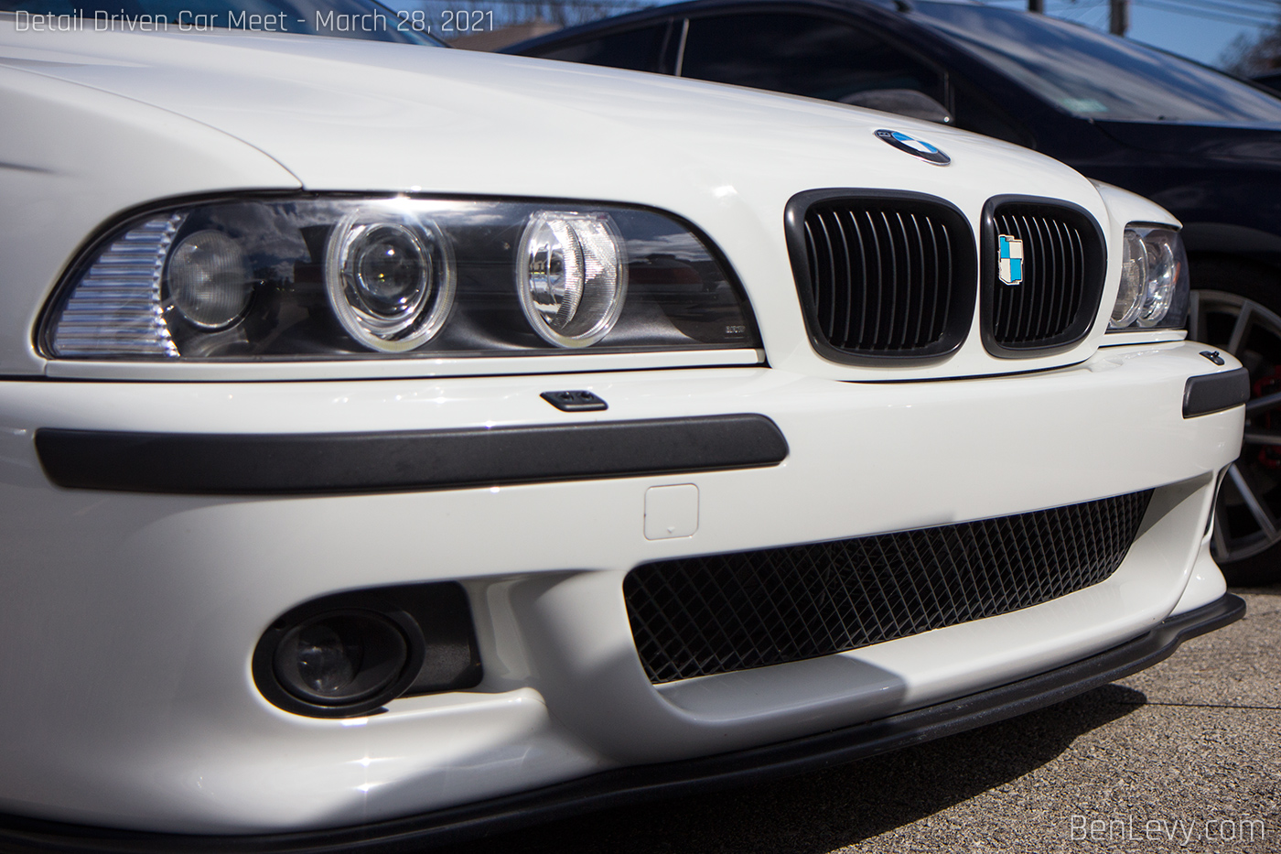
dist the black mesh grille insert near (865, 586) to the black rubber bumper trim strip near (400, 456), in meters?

Approximately 0.474 meters.

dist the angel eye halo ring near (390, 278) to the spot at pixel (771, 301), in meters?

Approximately 0.337 meters.

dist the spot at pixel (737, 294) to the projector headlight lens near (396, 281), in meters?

Approximately 0.301 meters.

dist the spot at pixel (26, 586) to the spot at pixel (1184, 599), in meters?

Approximately 1.146 meters.

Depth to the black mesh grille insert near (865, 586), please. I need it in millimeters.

I'd estimate 1552 millimeters.

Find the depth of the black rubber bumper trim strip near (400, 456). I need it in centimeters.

About 128.2 centimeters.

